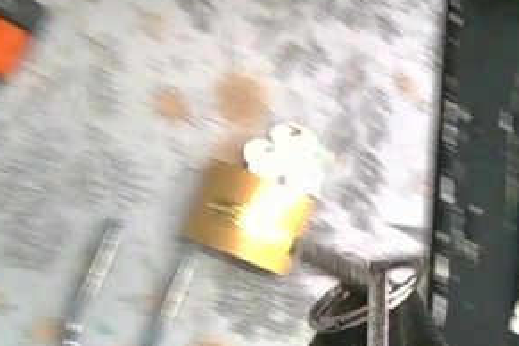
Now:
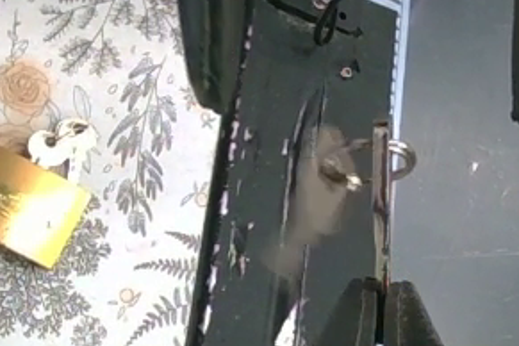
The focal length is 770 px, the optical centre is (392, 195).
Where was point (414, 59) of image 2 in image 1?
out of view
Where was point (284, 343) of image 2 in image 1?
out of view
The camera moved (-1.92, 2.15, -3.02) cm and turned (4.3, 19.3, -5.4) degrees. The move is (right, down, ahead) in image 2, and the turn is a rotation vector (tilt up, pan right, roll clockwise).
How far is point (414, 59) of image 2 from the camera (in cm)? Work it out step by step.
Match in image 1: out of view, so can't triangulate
Estimated depth ≈ 59.5 cm
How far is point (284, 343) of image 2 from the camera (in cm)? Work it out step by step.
Match in image 1: out of view, so can't triangulate
Estimated depth ≈ 47.6 cm
